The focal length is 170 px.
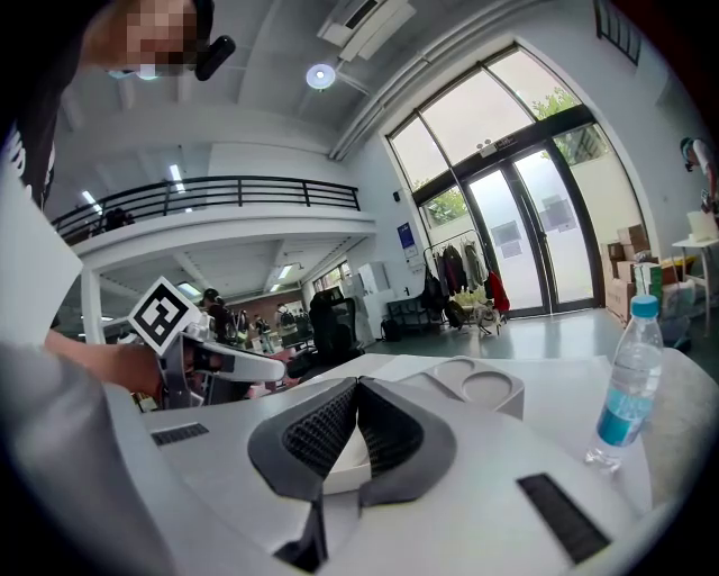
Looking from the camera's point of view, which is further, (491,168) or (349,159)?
(349,159)

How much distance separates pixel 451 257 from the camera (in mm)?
2460

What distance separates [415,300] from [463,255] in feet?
3.976

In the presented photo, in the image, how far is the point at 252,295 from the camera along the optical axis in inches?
203.24

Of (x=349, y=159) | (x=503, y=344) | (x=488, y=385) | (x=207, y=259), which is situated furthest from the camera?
(x=349, y=159)

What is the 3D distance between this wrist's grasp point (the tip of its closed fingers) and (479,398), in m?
0.271

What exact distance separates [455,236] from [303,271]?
4.305m

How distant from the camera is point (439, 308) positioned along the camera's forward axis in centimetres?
284.2

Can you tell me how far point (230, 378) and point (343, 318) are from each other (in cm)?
150.7

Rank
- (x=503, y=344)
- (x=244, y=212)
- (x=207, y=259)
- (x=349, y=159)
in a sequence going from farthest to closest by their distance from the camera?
1. (x=349, y=159)
2. (x=207, y=259)
3. (x=244, y=212)
4. (x=503, y=344)

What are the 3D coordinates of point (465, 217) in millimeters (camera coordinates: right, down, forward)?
(1850, -1285, 2573)

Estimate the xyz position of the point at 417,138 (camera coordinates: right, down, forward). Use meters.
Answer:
(1.204, -3.199, 2.778)

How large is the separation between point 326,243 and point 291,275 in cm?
156.9

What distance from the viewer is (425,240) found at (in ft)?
10.103

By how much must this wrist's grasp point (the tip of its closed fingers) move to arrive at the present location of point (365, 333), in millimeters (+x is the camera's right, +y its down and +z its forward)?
(135, 927, 3733)

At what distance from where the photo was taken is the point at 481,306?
221.7cm

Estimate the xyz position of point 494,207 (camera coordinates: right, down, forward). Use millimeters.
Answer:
(2170, -1343, 2157)

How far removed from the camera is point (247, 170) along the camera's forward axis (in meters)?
2.555

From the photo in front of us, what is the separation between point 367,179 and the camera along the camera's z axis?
3640 mm

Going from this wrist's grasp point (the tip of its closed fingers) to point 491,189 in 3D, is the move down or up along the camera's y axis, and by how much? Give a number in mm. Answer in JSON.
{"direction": "up", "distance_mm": 1702}

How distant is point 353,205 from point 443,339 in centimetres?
348.4

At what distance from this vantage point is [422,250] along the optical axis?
9.879 ft

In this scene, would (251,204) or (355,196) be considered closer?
(251,204)

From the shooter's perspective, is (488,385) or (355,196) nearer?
(488,385)

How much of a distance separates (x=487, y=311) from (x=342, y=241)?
3.683m

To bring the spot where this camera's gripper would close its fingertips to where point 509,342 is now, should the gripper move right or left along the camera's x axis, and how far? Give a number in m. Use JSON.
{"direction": "right", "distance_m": 1.898}

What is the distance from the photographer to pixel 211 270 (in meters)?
3.307
